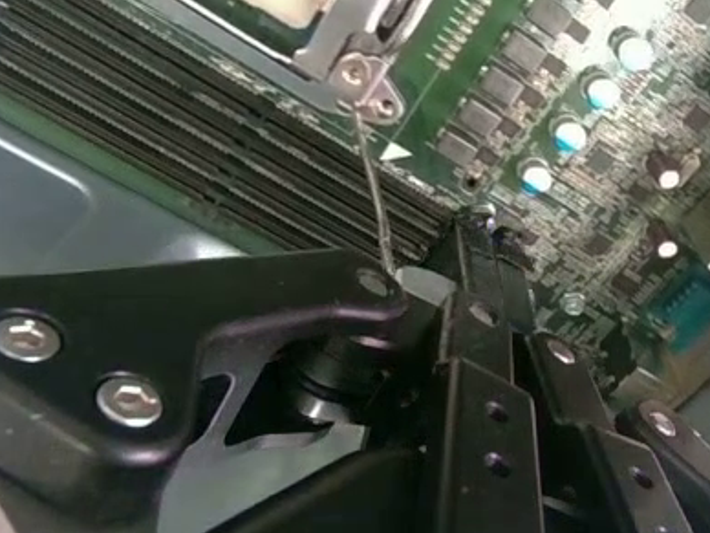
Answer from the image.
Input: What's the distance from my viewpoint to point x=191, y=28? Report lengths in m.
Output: I'd estimate 0.20 metres.
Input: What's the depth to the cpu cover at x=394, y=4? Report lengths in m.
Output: The camera is 0.18 metres from the cpu cover at x=394, y=4.
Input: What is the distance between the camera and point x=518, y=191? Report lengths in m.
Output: That's 0.21 metres.
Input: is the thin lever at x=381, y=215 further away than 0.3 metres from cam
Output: no
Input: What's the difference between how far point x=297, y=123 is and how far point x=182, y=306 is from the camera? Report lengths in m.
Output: 0.12 metres more distance.
